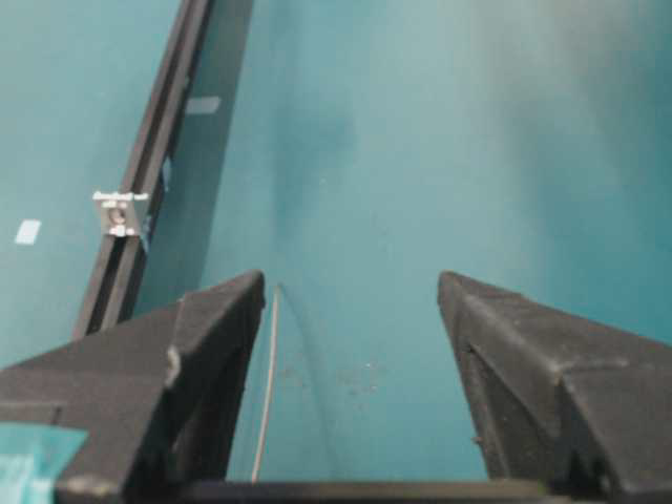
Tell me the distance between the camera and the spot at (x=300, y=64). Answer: 528 mm
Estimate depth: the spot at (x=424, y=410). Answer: 342 mm
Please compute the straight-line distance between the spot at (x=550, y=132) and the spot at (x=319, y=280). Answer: 219 mm
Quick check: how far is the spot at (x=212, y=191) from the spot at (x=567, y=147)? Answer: 250 mm
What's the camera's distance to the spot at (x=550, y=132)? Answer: 492 mm
